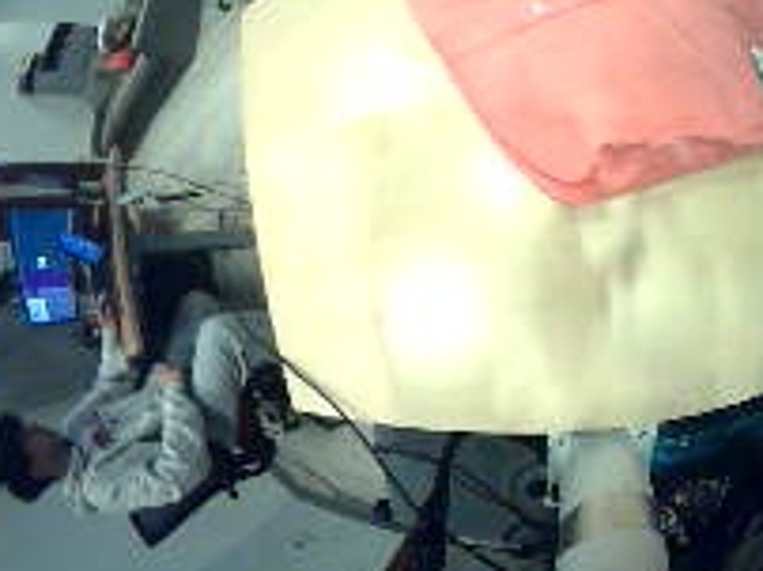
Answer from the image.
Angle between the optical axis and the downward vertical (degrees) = 30 degrees
